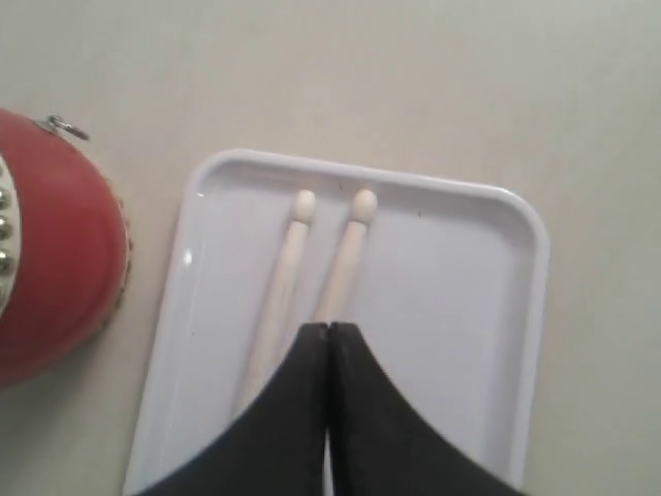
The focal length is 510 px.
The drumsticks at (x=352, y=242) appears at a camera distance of 276 millimetres.
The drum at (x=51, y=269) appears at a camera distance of 214 millimetres.
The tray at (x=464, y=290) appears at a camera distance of 266 millimetres.
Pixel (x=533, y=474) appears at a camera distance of 252 millimetres.
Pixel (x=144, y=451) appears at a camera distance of 278 millimetres.
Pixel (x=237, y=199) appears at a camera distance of 286 millimetres.
